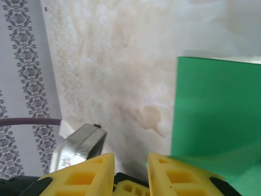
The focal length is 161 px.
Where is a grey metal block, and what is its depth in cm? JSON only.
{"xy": [82, 143], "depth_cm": 12.6}
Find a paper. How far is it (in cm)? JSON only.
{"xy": [216, 106], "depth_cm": 9.6}
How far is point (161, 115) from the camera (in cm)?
13.8
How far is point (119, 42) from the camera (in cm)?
16.9
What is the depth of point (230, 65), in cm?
8.5
